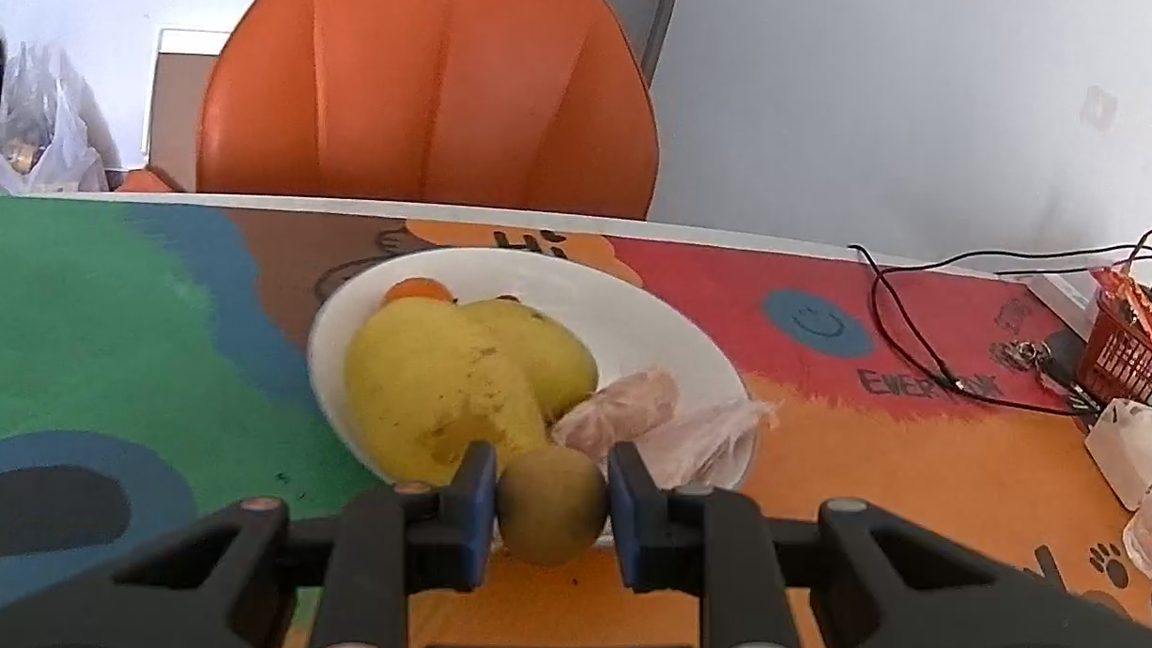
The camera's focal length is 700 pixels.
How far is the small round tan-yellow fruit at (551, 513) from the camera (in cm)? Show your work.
Physical size ≈ 2.4 cm
Edge pixels: (551, 445), (551, 565)
Size in the image = 565 - 445 = 120 px
Distance = focal length × physical size / size in the image = 700 × 2.4 / 120 = 14.0 cm
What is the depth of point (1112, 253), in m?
0.70
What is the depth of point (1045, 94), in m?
0.80
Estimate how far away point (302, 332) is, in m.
0.35
